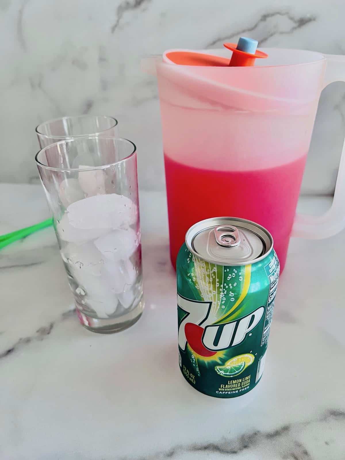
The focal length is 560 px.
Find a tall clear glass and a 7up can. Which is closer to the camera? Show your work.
Tall clear glass: pixel (96, 226), depth ≈ 41.6 cm
7up can: pixel (225, 304), depth ≈ 36.7 cm
Compare the depths: 36.7 < 41.6
Closer: 7up can
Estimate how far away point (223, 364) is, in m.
0.384
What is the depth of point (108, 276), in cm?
43.4
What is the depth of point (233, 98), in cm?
40.5
